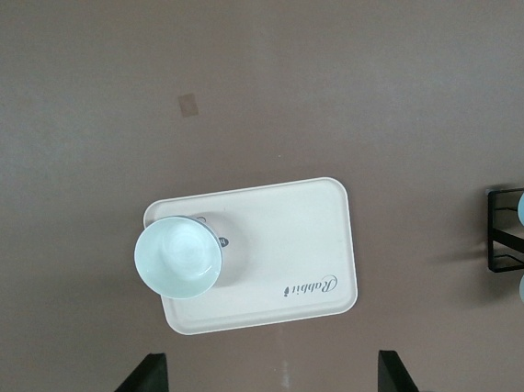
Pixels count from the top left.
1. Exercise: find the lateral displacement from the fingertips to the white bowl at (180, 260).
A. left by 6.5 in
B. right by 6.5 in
A. left by 6.5 in
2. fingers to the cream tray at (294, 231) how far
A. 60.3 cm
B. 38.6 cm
B. 38.6 cm
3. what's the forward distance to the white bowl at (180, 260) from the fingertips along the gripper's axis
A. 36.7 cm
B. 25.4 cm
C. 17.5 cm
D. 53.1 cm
A. 36.7 cm
